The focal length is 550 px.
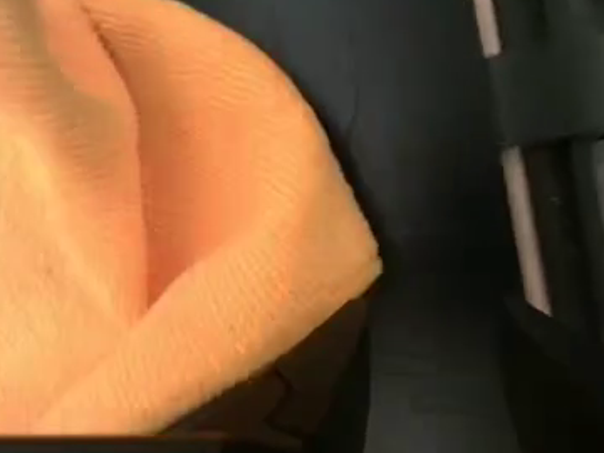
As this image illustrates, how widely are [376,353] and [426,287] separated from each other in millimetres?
22

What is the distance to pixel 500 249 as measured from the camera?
0.14 meters

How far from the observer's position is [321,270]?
0.12 metres

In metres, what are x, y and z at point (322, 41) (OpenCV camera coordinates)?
(0.006, -0.049, 0.146)

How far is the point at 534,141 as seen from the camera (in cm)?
13.2

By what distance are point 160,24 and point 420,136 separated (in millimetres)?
69

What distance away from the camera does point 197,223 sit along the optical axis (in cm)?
13.6

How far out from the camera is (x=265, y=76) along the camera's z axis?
0.13m

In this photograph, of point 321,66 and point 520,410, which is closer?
point 520,410

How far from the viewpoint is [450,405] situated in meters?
0.14

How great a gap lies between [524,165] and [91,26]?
4.46 inches

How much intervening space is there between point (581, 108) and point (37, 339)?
0.462ft

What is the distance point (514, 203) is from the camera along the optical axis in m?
0.14

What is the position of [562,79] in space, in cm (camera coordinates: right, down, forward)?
(6.6, -3.7, 12.9)

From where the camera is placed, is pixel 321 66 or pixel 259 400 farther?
pixel 321 66

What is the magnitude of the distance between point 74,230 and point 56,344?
26mm

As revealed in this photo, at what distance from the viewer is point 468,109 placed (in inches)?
5.38

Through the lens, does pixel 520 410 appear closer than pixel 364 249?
Yes

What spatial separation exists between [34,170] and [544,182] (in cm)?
12.2

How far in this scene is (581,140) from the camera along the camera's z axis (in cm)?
12.9

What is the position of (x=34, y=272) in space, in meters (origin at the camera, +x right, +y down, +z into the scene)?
(-0.060, 0.011, 0.135)
